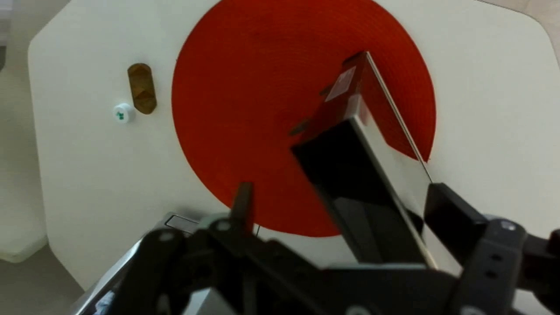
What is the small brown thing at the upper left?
It is a wooden dowel or peg with rounded ends.

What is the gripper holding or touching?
A shiny, dark box-shaped object

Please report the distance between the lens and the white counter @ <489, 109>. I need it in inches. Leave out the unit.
14.9

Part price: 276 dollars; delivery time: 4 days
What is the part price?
276 dollars

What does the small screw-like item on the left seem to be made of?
Metal and white plastic

